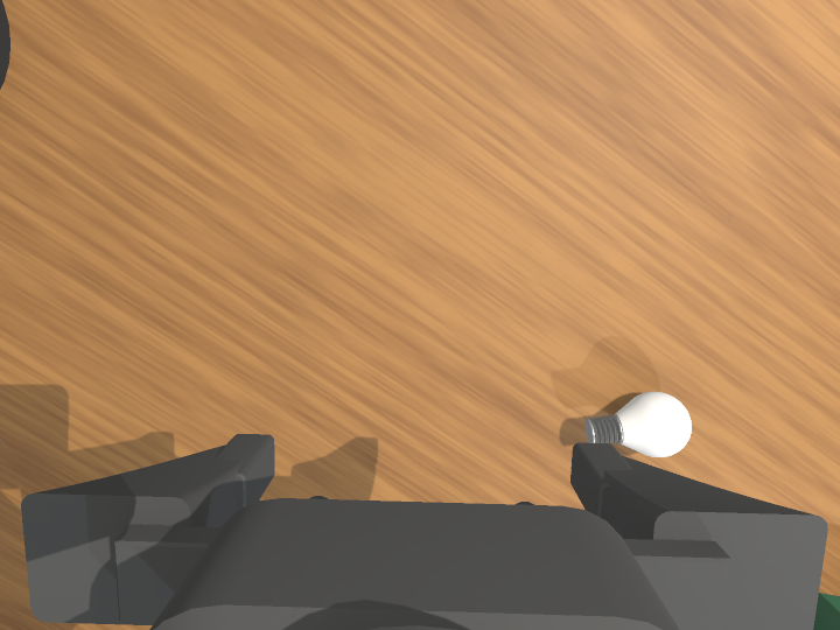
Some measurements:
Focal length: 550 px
How far do I shift left or right to line up with the bulb? Reply in plain English. That's 99 mm right.
I'm aiming for pixel x=28, y=183: left or right from here? Reply in plain English. Pixel x=28, y=183? left.
Sideways distance, fingertips to pixel x=813, y=376? Reply in plain English. Looks like 193 mm right.
My fingers vs pixel x=817, y=251: how far apart, left to right? Reply in plain English. From here, 186 mm right.
What vertical jog, in the gripper's frame, puts the fingertips in line with pixel x=817, y=251? Reply in plain English. 49 mm up.
